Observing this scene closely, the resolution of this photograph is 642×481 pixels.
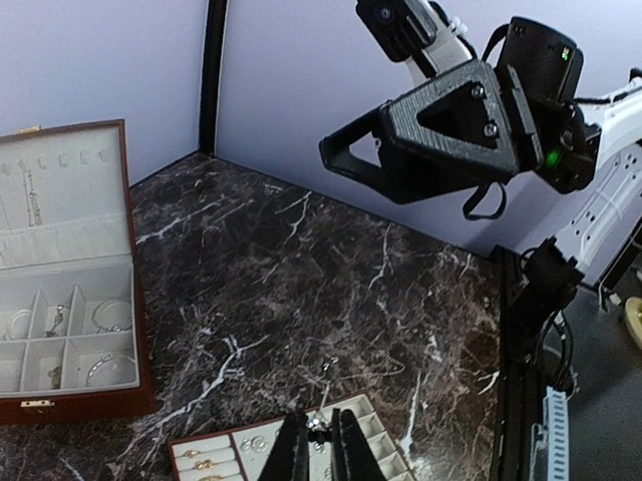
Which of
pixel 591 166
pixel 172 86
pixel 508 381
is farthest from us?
pixel 172 86

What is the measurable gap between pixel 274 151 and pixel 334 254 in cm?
34.5

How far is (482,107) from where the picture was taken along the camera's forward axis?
0.150 metres

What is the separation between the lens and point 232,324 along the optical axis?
0.413 m

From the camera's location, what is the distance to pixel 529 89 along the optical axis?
0.199 meters

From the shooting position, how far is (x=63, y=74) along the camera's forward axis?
38.9cm

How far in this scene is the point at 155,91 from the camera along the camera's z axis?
597 millimetres

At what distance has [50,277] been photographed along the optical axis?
1.118 ft

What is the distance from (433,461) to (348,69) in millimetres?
656

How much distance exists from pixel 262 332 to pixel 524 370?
1.240ft

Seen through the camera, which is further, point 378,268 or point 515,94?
point 378,268

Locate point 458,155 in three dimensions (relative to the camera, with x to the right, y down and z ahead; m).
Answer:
(0.064, -0.038, 0.139)

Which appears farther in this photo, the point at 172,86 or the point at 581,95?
the point at 172,86

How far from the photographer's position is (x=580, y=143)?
21.7 centimetres

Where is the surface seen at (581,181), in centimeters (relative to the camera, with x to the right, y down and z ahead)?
(23.3, -5.2, 23.3)

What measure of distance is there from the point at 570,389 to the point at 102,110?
2.922 ft

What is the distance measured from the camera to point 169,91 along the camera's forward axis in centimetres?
63.2
